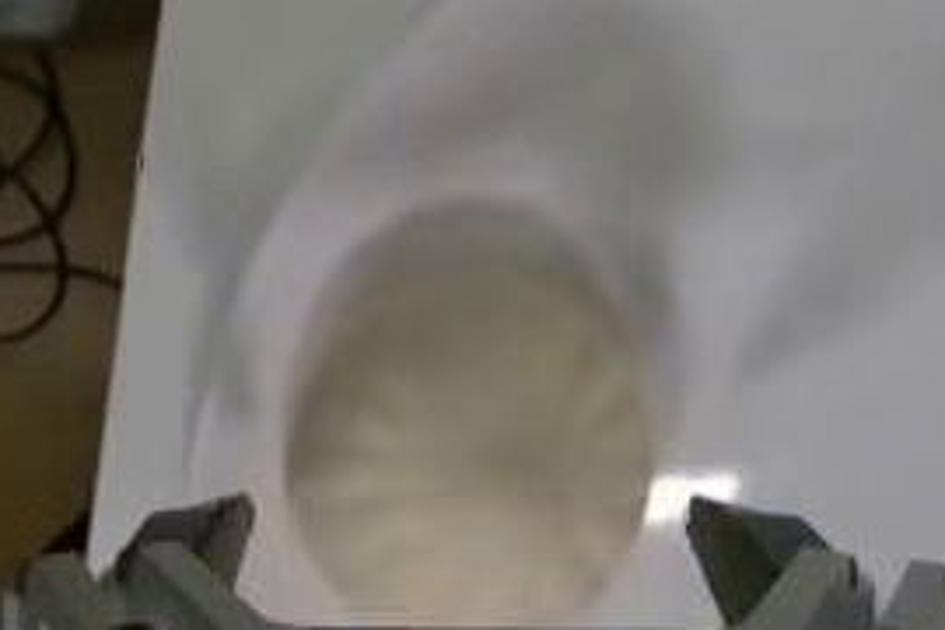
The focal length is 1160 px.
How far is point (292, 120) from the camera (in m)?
0.279
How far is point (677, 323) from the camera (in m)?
0.271
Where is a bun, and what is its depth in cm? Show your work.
Position in the image: (470, 414)
Edge pixels: (288, 444), (649, 444)
Size in the image = 649 - 288 = 361 px
Real size ≈ 7.5 cm
Depth = focal length · real size / size in the image = 1160 · 7.5 / 361 = 24.1 cm
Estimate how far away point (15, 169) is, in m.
1.073
